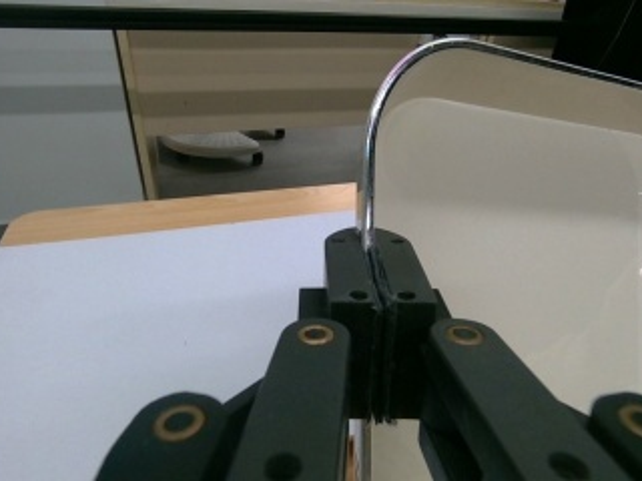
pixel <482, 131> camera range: 17.5 centimeters
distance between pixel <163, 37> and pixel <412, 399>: 133.1 centimeters
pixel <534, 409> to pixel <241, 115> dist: 142.1 centimeters
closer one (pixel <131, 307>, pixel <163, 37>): Pixel <131, 307>
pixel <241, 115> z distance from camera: 138.4 centimeters
